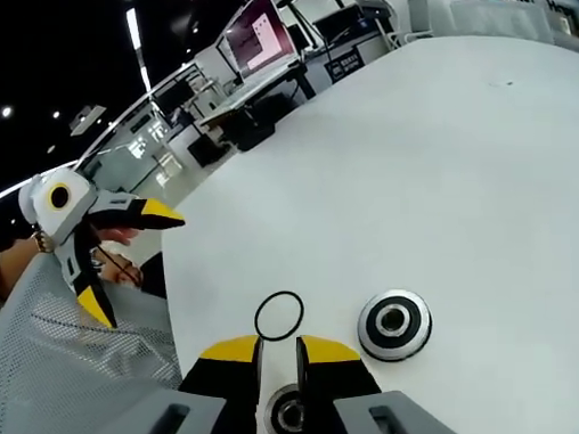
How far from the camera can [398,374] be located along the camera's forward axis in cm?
10.7

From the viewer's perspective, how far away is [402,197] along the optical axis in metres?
0.200

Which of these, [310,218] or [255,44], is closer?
[310,218]

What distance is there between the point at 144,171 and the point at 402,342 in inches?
196.08

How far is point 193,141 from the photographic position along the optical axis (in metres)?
3.220

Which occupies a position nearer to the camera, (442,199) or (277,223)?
(442,199)

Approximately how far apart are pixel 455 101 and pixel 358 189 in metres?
0.225

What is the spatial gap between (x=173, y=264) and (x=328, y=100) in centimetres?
46.8

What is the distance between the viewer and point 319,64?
156.1 centimetres

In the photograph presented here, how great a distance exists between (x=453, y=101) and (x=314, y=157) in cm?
23.4

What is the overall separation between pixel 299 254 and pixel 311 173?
130mm

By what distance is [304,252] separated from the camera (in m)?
0.215

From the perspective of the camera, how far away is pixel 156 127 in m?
3.846

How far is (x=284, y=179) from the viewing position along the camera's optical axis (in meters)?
0.334

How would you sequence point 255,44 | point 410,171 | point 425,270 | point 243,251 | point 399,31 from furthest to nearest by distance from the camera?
point 399,31
point 255,44
point 243,251
point 410,171
point 425,270

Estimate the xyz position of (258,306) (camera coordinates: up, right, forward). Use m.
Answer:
(-0.077, -0.026, 0.195)

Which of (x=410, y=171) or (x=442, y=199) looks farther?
(x=410, y=171)

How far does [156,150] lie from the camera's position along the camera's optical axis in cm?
401.3

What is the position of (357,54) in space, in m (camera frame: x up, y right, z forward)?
(1.374, 0.588, 1.641)

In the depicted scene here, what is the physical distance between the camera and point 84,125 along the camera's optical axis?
292.5cm

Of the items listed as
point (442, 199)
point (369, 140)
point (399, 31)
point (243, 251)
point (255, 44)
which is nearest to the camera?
point (442, 199)

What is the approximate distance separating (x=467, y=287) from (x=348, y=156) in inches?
8.50

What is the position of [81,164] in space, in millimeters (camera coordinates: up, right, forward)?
(1052, -4159, 3409)
